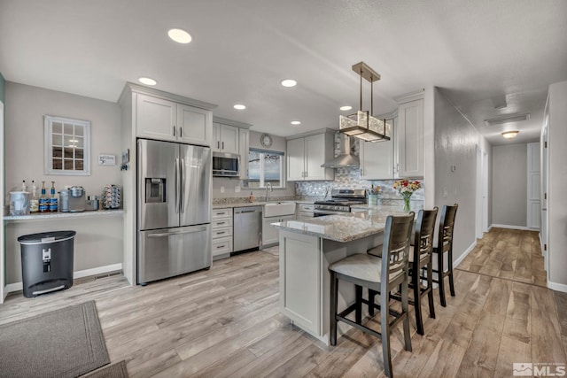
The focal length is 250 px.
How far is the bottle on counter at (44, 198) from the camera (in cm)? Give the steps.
Endpoints: (43, 181), (43, 212)
Real size ≈ 37.2 cm
Apparent size = 212 − 181 = 31 px
Depth = focal length × real size / apparent size = 250 × 37.2 / 31 = 300.0 cm
